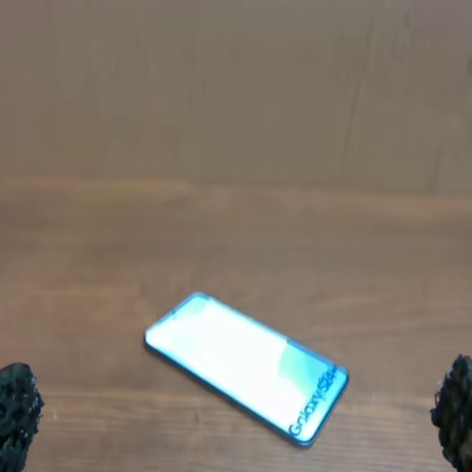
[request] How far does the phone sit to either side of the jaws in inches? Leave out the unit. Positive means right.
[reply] 0.3
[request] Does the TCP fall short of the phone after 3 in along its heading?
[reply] yes
